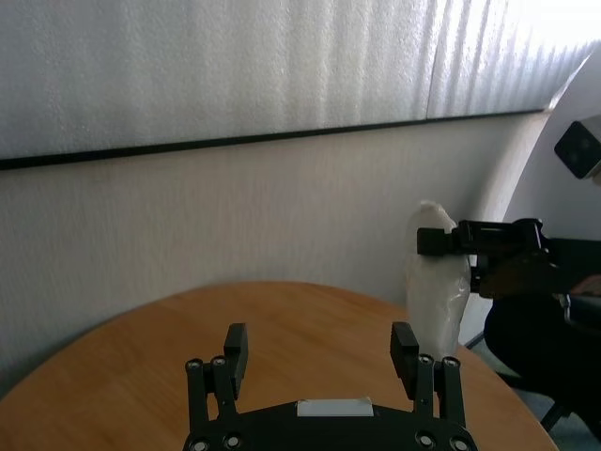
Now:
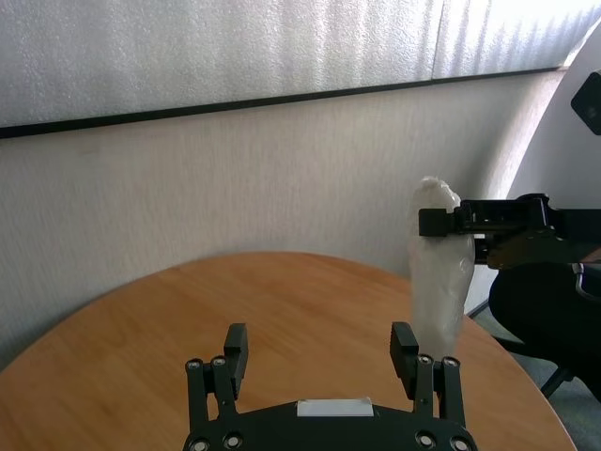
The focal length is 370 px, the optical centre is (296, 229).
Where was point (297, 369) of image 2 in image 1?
[300, 399]
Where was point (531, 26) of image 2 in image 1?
[517, 72]
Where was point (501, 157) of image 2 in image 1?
[493, 192]
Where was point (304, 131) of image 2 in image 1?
[306, 164]
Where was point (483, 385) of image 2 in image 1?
[483, 416]
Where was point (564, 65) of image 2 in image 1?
[549, 107]
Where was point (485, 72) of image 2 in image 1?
[476, 113]
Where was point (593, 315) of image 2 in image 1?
[587, 348]
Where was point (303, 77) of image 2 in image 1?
[307, 115]
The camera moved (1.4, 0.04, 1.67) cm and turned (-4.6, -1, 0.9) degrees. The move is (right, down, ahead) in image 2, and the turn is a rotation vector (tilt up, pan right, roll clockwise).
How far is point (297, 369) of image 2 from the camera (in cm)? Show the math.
Match in image 1: (300, 399)
Lens distortion: small
With the camera's turn undone = (300, 399) rotated by (4.6, 1, -0.9) degrees = (309, 364)
Parallax in x = 309 - 297 = 12 px
Pixels from centre = 309 - 296 = 13 px
Depth = (focal length * move right - pixels from centre * move ahead) / parallax = (370 * 1.4 - 13 * 1.67) / 12 = (518 - 21.71) / 12 = 496.29 / 12 = 41.4 cm
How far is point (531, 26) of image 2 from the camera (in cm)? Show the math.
Match in image 1: (517, 72)
Lens distortion: small
With the camera's turn undone = (517, 72) rotated by (4.6, 1, -0.9) degrees = (532, 30)
Parallax in y = 30 - 26 = 4 px, too small to triangulate
Estimated depth ~ 95.3 cm
